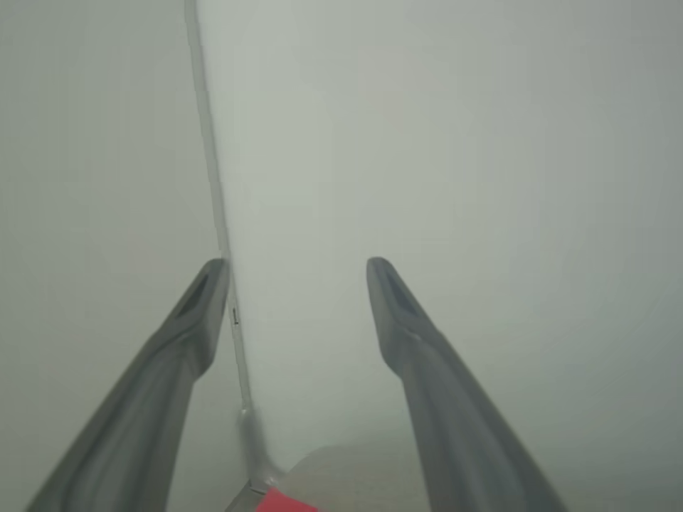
The picture puts point 99,261 at a depth of 47.9 cm.
The range from the camera to point 198,139 is 66.1 cm.
Between point 530,149 and point 304,370, the one closer to the camera is point 530,149.
In camera coordinates, point 136,109 has a depth of 53.8 cm.
The picture puts point 606,321 at a depth of 50.9 cm.
From where the picture was taken, point 152,185 is about 56.4 cm away.
